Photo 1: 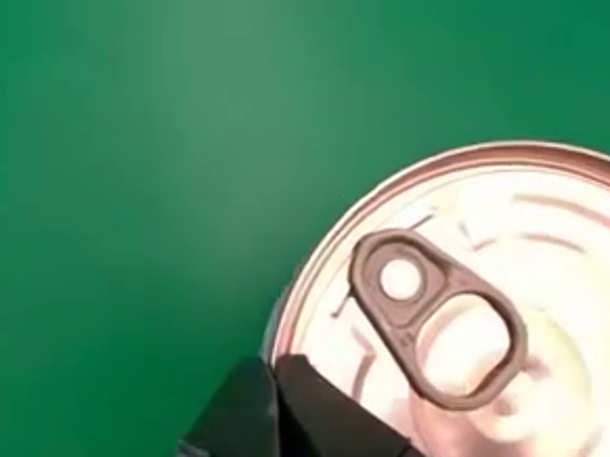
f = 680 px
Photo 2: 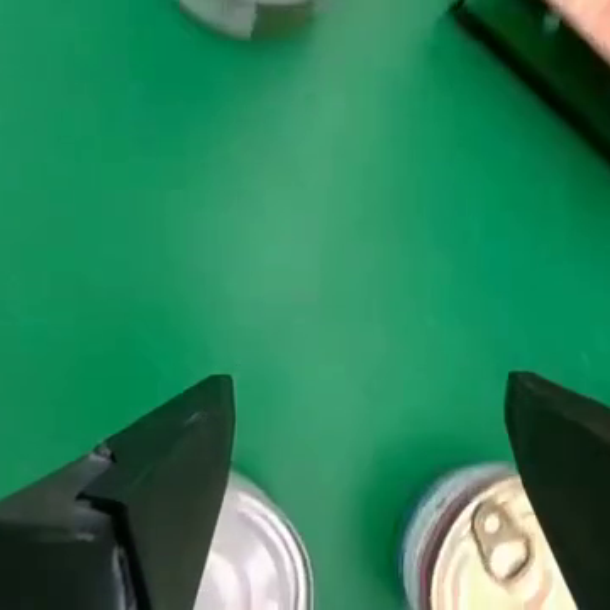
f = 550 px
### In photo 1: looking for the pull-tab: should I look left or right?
Right.

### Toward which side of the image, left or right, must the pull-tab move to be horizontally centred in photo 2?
Left.

